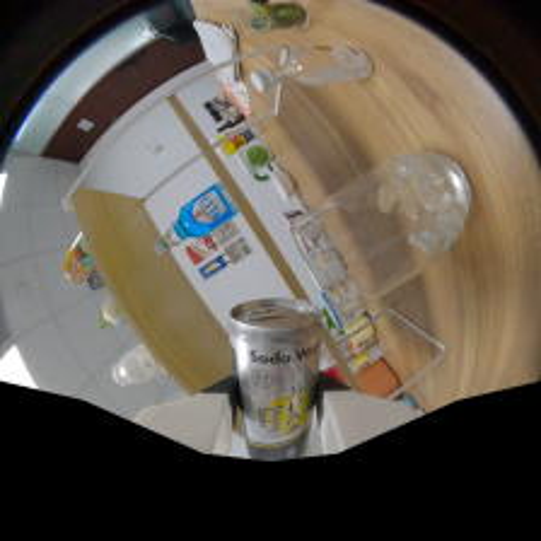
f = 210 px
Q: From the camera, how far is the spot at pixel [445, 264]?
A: 167 mm
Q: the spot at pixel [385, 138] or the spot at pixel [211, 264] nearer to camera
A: the spot at pixel [385, 138]
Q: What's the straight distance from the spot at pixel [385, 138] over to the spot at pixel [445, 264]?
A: 144 mm
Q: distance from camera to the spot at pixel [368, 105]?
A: 132 mm
